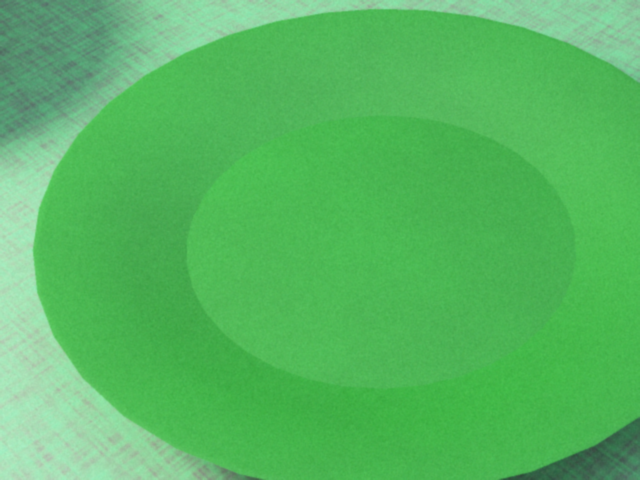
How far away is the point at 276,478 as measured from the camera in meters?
0.377

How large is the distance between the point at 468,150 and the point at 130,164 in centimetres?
14.2

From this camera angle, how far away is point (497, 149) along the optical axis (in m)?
0.514

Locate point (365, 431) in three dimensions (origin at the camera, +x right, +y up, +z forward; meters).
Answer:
(0.015, -0.063, 0.402)

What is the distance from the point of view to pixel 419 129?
52.5 centimetres

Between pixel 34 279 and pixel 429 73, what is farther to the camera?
pixel 429 73

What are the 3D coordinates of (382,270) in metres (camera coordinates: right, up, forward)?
(0.024, -0.012, 0.465)

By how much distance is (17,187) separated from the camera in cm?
51.6

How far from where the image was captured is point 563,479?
39.9cm

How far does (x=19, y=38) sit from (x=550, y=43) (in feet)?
0.844

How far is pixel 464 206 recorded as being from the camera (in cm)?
48.9

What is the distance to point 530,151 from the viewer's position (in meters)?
0.510

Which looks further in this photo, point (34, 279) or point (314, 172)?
point (314, 172)

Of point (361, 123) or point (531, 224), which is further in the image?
point (361, 123)

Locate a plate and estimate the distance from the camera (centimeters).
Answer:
(358, 249), 47.4 centimeters

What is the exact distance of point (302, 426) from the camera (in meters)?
0.403

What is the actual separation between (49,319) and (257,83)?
162 millimetres

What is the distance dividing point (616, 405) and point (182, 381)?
0.146 m
